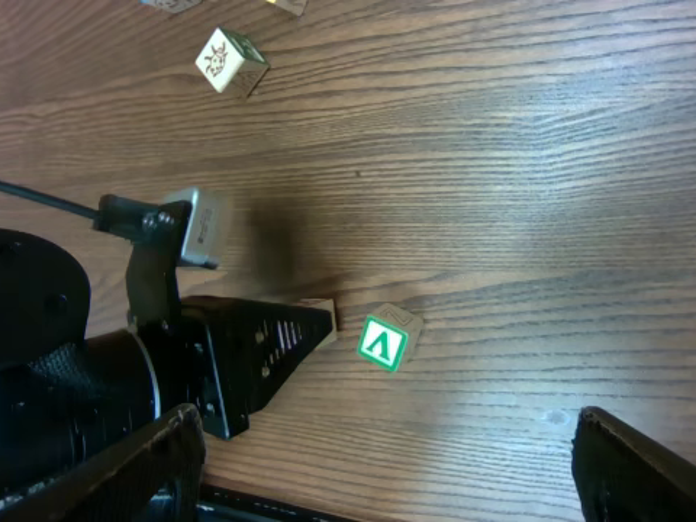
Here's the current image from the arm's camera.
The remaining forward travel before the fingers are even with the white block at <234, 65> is 25.9 cm.
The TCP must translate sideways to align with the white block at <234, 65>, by 10.1 cm to the left.
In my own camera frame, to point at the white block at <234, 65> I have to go up.
